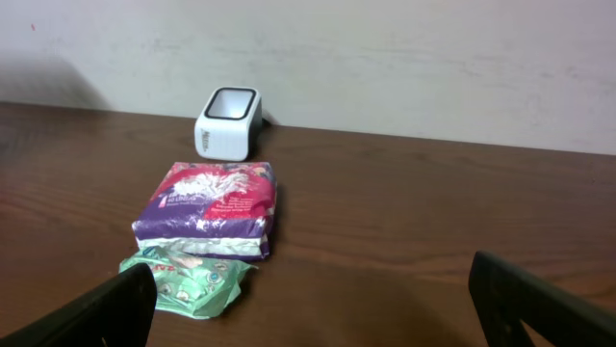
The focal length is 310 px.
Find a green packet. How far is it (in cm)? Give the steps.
Location: (197, 280)
Endpoints: (179, 313), (189, 255)
Size in pixels = √((189 − 179)² + (313 − 255)²) = 59 px
True size ≈ 4.8 cm
Depth = focal length × true size ÷ size in pixels = 310 × 4.8 ÷ 59 = 25.2 cm
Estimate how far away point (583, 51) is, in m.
0.488
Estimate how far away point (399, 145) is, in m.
0.571
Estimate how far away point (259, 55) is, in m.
0.579
